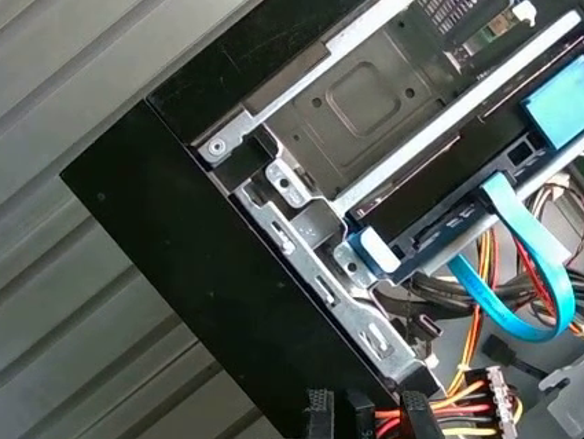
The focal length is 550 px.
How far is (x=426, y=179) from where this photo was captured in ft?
0.602

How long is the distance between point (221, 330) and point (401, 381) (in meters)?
0.060

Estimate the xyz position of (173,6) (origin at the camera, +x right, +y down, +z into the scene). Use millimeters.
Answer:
(-72, -130, 332)

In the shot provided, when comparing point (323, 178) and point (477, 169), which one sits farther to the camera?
point (323, 178)

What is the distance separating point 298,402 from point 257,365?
18mm

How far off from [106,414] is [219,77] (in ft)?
0.905

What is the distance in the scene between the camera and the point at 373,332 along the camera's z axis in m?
0.173

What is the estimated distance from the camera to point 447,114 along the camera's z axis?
180 millimetres

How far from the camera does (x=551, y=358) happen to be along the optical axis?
33.4 centimetres

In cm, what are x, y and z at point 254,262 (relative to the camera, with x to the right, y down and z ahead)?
(-1.1, 1.3, 16.7)

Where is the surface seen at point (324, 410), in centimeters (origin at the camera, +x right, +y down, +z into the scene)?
(0.8, 4.8, 13.8)

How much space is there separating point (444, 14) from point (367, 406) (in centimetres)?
21.5

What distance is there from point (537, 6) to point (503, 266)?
16.6cm

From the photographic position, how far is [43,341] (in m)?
0.356

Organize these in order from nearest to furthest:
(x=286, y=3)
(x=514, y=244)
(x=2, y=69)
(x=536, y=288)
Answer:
(x=286, y=3) → (x=536, y=288) → (x=514, y=244) → (x=2, y=69)

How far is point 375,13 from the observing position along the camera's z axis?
6.49 inches

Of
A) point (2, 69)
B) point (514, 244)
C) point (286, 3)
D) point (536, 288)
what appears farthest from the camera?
point (2, 69)

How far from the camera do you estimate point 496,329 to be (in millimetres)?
339

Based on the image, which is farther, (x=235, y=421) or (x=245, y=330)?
(x=235, y=421)

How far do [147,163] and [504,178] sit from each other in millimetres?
111

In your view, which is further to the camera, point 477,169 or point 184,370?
point 184,370

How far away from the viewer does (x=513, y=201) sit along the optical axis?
16.9cm

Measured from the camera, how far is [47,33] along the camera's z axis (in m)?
0.337
